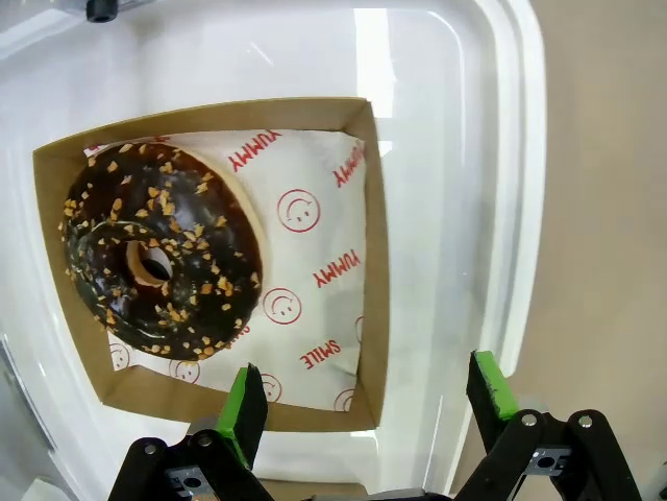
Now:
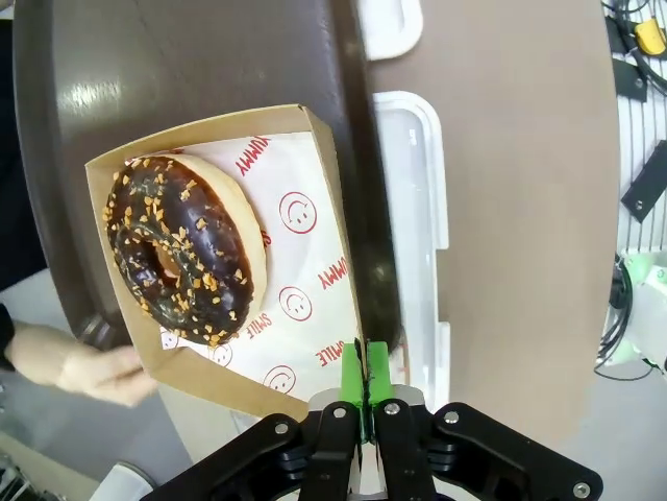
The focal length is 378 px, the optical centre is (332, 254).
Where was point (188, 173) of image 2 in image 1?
moved
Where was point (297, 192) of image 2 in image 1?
moved
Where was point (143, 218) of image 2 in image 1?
moved
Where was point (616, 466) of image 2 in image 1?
out of view
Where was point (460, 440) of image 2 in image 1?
on the gripper
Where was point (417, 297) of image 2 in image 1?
[411, 454]
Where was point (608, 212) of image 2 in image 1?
out of view
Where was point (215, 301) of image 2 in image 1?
moved
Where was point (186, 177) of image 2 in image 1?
moved
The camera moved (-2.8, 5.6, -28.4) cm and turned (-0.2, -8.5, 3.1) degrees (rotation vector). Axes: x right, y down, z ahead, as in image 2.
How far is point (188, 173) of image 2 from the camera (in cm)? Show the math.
Match in image 1: it moved, so can't triangulate
Estimated depth ≈ 13.1 cm
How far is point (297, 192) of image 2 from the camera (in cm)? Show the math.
Match in image 1: it moved, so can't triangulate
Estimated depth ≈ 15.0 cm
